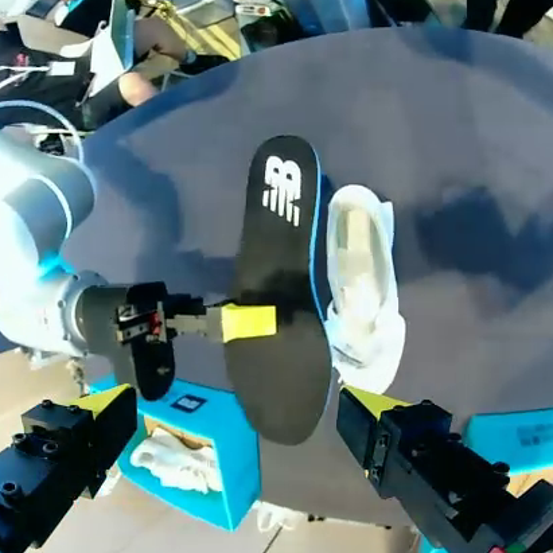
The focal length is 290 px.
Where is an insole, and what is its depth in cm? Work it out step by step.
Location: (281, 276)
Edges: (230, 293), (315, 289)
Apparent span = sqrt((315 - 230)^2 + (293 - 289)^2) = 85 px
Actual span: about 6.7 cm
Distance from the camera = focal length * actual span / apparent span = 290 * 6.7 / 85 = 22.9 cm
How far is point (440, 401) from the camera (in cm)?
34.1
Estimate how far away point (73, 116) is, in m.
0.963
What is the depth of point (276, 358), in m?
0.215
